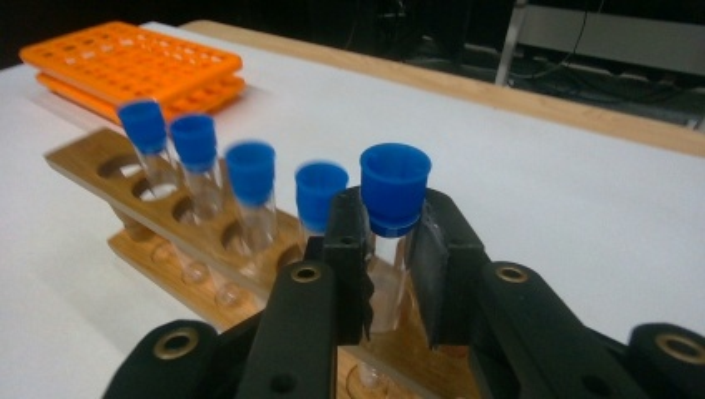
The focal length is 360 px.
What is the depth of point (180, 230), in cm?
15.0
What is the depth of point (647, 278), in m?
0.226
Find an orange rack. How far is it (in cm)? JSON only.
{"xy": [113, 64], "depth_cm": 38.1}
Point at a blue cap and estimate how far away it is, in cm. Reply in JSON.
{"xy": [250, 153], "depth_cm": 12.3}
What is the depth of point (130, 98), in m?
0.320
